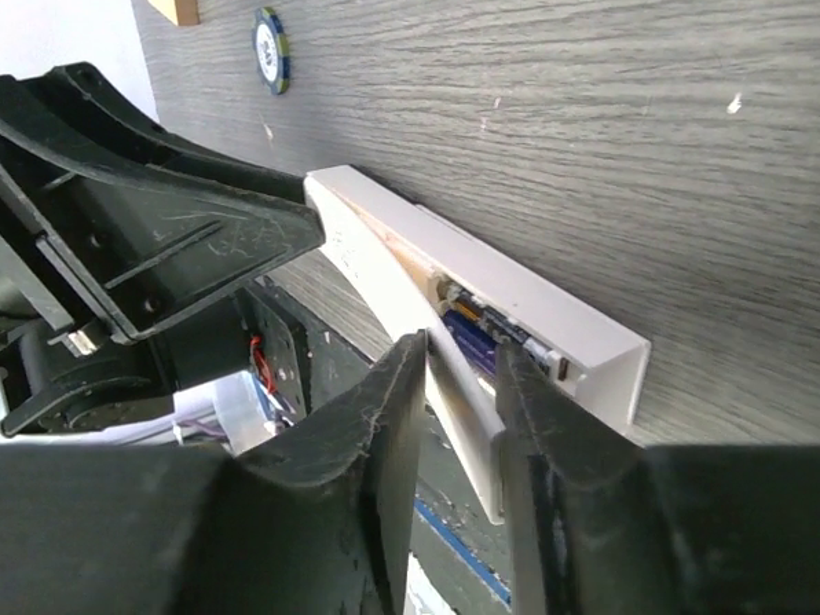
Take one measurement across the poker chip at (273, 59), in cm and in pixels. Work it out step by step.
True size ≈ 3.9 cm
Edges: (263, 7), (280, 92)
Apparent size = √((280 - 263)² + (92 - 7)²) = 87 px
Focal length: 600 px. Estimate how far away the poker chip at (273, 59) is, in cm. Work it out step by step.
Depth = focal length · true size / apparent size = 600 · 3.9 / 87 = 26.9 cm
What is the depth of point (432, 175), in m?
0.201
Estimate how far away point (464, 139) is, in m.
0.181
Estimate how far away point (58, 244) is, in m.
0.203
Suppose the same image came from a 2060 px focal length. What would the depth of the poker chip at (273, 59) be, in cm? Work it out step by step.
Depth = focal length · true size / apparent size = 2060 · 3.9 / 87 = 92.3 cm
